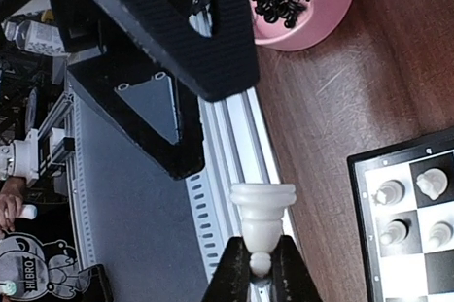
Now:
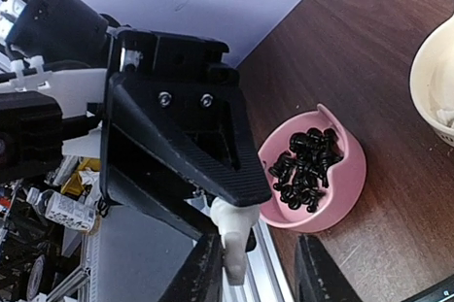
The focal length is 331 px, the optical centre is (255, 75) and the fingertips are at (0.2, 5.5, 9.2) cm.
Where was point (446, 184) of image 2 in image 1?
[446, 22]
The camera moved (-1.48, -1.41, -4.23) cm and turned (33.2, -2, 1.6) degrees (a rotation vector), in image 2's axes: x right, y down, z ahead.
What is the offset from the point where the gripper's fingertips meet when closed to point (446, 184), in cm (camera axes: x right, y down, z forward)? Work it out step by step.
Match in image 1: (446, 22)
Lens distortion: too large to triangulate
Depth ≈ 23.6 cm
Right of the camera ≈ 16.2 cm
Down from the camera ≈ 9.2 cm
Offset = (right, down, depth) − fingertips = (16.2, 9.2, 23.6) − (0.2, 5.5, 9.2) = (16.0, 3.7, 14.4) cm
Is that point where the fingertips would close? no
